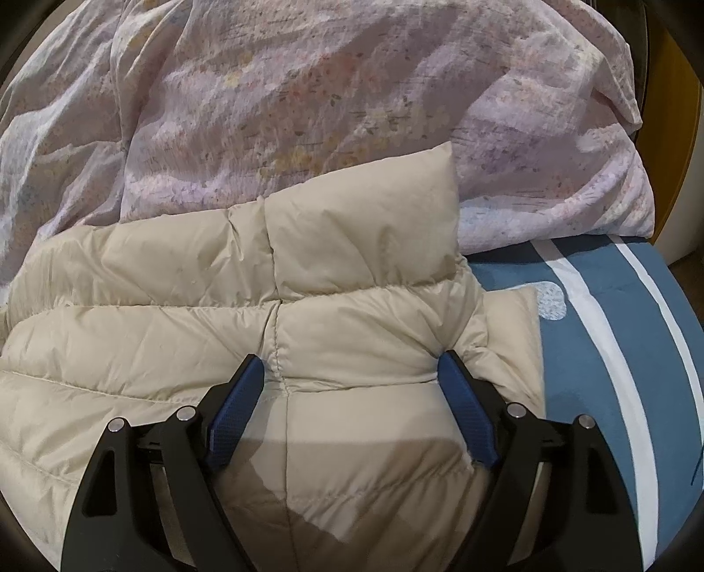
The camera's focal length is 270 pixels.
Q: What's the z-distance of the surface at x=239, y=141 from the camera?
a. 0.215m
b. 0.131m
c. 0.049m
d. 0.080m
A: b. 0.131m
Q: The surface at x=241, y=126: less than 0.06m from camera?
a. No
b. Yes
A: a. No
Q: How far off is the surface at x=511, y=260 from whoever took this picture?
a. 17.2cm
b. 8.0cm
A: a. 17.2cm
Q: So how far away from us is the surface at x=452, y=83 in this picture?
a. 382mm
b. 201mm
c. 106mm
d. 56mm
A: c. 106mm
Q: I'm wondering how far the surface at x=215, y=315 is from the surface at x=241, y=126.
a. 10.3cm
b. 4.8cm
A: a. 10.3cm
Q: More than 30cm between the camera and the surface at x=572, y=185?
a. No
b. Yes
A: a. No
